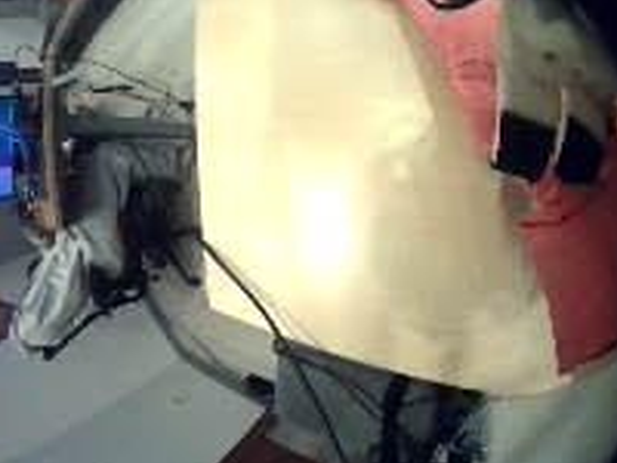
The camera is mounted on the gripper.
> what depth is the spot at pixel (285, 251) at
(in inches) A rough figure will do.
About 9 inches from the camera.
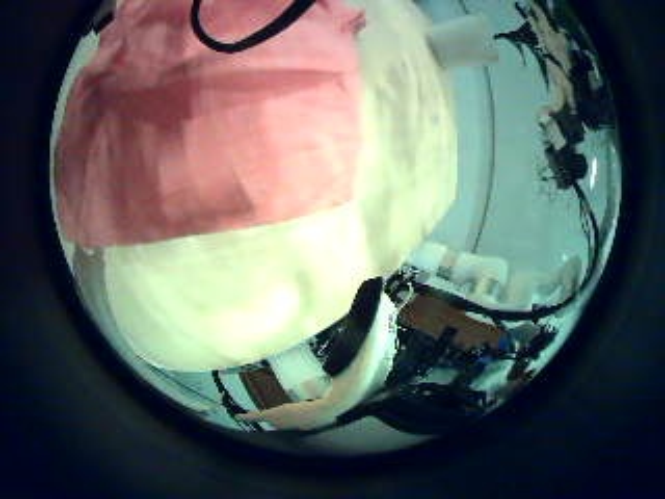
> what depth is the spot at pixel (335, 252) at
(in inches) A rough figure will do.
About 8 inches from the camera.
